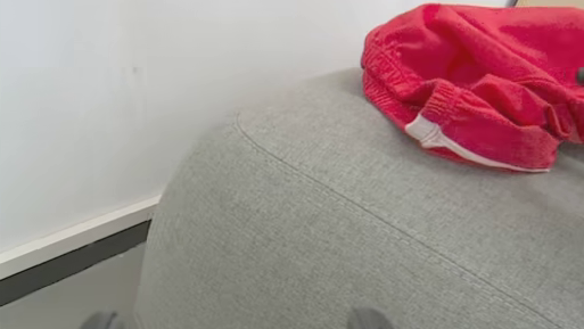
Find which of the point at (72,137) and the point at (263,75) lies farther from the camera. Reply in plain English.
The farther one is the point at (263,75).
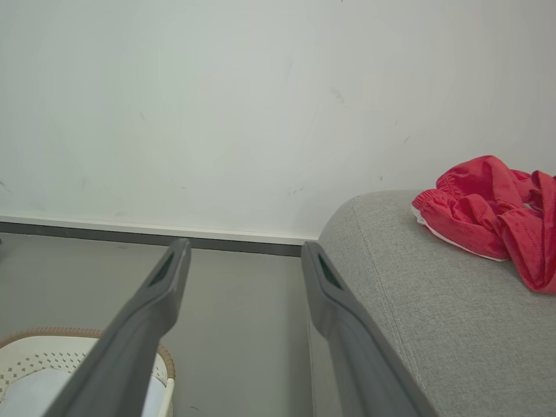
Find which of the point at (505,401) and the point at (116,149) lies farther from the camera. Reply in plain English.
The farther one is the point at (116,149).
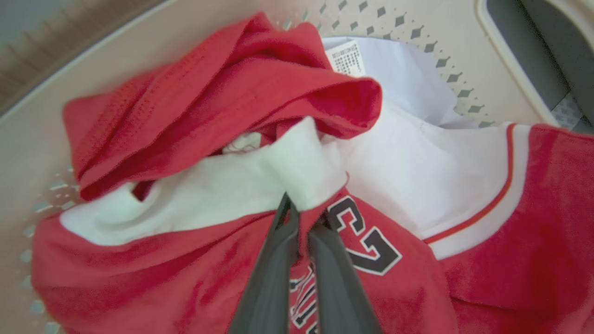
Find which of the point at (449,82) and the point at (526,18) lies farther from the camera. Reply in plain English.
The farther one is the point at (526,18).
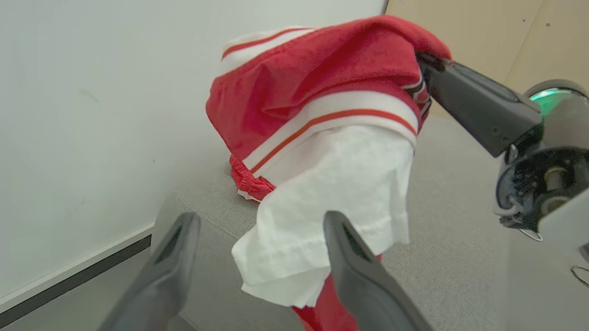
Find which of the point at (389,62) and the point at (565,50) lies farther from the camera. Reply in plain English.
The farther one is the point at (565,50).
